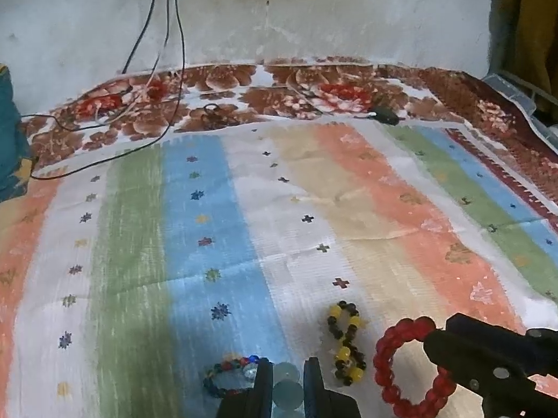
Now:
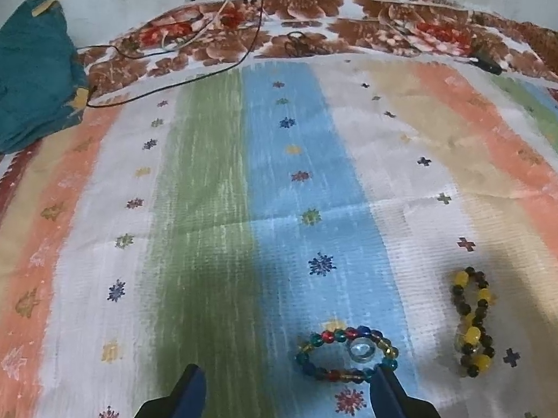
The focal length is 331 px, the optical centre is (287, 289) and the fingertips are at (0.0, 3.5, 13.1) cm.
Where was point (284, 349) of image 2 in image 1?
[194, 379]
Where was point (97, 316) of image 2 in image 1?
[50, 363]
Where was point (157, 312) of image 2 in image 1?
[97, 357]
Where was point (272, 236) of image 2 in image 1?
[182, 292]
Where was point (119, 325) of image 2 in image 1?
[68, 369]
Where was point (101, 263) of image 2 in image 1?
[51, 320]
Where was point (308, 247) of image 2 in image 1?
[210, 298]
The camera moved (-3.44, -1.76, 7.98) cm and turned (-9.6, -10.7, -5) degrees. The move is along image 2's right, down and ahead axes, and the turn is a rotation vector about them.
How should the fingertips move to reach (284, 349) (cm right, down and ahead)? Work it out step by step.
Same point in image 1: (194, 379)
Lens distortion: too large to triangulate
Depth ≈ 24.7 cm
Right of the camera = (x - centre x) * depth / focal length = (284 - 287) * 24.7 / 331 = -0.2 cm
Down from the camera = (y - centre y) * depth / focal length = (349 - 289) * 24.7 / 331 = 4.5 cm
Offset = (right, down, depth) - fingertips = (-0.2, 4.5, 24.7) - (0.0, 3.5, 13.1) = (-0.2, 1.0, 11.6) cm
If I closed now, would that point be between the fingertips? no
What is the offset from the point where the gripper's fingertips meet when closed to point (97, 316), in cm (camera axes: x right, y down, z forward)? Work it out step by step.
Same point in image 1: (50, 363)
Lens distortion: too large to triangulate
Depth ≈ 26.5 cm
Right of the camera ≈ -17.3 cm
Down from the camera ≈ 2.5 cm
Offset = (right, down, depth) - fingertips = (-17.3, 2.5, 26.5) - (0.0, 3.5, 13.1) = (-17.3, -1.0, 13.4) cm
If I closed now, would that point be between the fingertips? no
